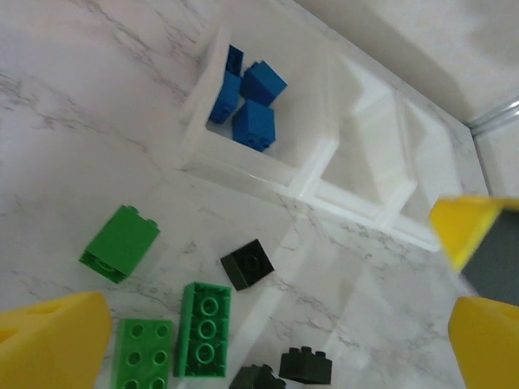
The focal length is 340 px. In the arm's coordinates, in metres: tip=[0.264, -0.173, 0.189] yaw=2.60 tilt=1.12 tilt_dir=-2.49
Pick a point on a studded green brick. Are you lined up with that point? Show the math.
Studded green brick: at (143, 342)
Where the gripper would land if lowered vertically: (126, 345)
Gap right in the picture ≈ 0.009 m
Gap up in the picture ≈ 0.002 m
Picture right, in the arm's axes = (cos(yaw), sin(yaw)) = (cos(2.60), sin(2.60)) = (-0.857, 0.516)
Picture up, in the arm's axes = (-sin(yaw), cos(yaw)) = (-0.516, -0.857)
Move = gap right · picture right + gap up · picture up = 0.009 · (-0.857, 0.516) + 0.002 · (-0.516, -0.857) = (-0.009, 0.003) m
Target = tip + move = (0.264, -0.173) + (-0.009, 0.003) = (0.255, -0.170) m
Length of the move = √((-0.009)² + 0.003²) = 0.009 m
Lined up (within 0.02 m)? 0.009 < 0.02, so yes
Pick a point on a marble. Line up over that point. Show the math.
Marble: at (99, 74)
Where the gripper would land if lowered vertically: (126, 345)
Gap right in the picture ≈ -0.062 m
Gap up in the picture ≈ 0.212 m
Picture right, in the arm's axes = (cos(yaw), sin(yaw)) = (cos(2.60), sin(2.60)) = (-0.857, 0.516)
Picture up, in the arm's axes = (-sin(yaw), cos(yaw)) = (-0.516, -0.857)
Move = gap right · picture right + gap up · picture up = -0.062 · (-0.857, 0.516) + 0.212 · (-0.516, -0.857) = (-0.056, -0.214) m
Target = tip + move = (0.264, -0.173) + (-0.056, -0.214) = (0.208, -0.387) m
Length of the move = √((-0.056)² + (-0.214)²) = 0.221 m
Lined up before the move (within 0.02 m)? 0.221 ≥ 0.02, so no
